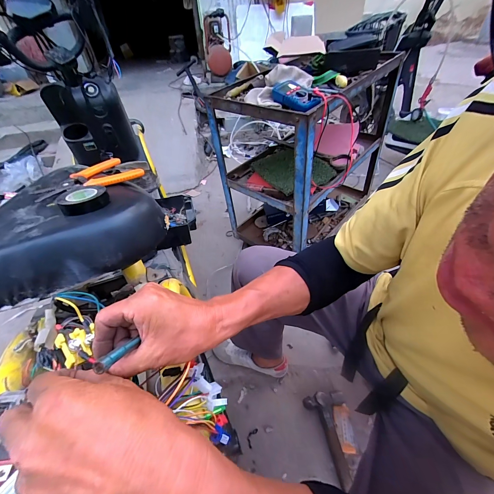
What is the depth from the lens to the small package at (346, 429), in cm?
74.7
